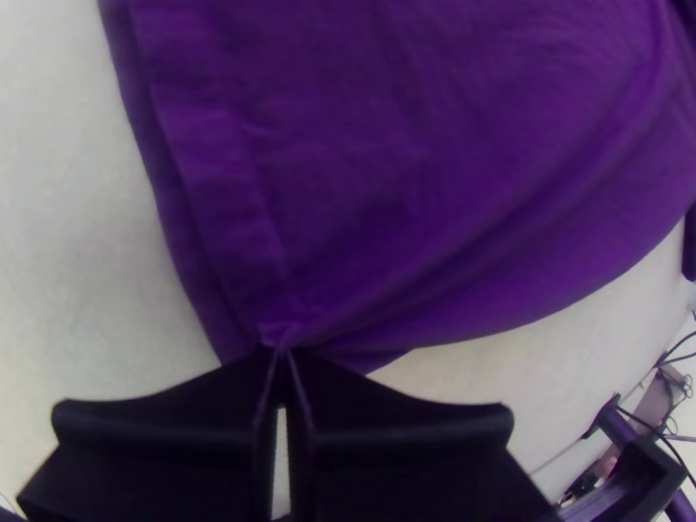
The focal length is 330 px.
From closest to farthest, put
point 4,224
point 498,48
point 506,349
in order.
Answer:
point 4,224 < point 498,48 < point 506,349

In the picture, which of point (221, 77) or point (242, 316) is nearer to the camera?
point (221, 77)

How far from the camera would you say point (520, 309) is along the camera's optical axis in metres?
0.138

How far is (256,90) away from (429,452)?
0.314 feet

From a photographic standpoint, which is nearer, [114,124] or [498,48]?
[114,124]

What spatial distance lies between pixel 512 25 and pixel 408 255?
0.358 ft

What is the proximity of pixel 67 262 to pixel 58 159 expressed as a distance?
0.114 feet

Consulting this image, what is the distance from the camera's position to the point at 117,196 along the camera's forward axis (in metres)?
0.080

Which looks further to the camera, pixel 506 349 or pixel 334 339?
pixel 506 349

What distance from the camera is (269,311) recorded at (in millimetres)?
104

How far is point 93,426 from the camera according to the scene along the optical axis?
0.030m

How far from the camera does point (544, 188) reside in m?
0.120

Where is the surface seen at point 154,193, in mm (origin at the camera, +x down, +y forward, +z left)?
(-20, 84, 55)

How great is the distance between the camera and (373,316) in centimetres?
11.4

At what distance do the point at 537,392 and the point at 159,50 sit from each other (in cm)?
25.8

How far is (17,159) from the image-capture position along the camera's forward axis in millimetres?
62

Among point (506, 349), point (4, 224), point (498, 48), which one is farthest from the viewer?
point (506, 349)

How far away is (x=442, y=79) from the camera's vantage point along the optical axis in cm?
9.9

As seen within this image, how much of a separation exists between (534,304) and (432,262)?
68 mm

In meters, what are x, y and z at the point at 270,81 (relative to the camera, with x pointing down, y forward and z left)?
(-0.053, 0.085, 0.020)

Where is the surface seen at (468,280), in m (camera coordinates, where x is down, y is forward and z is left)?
(0.007, 0.123, -0.047)

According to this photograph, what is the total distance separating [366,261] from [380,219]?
14 mm

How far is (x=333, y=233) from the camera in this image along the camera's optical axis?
0.340 ft
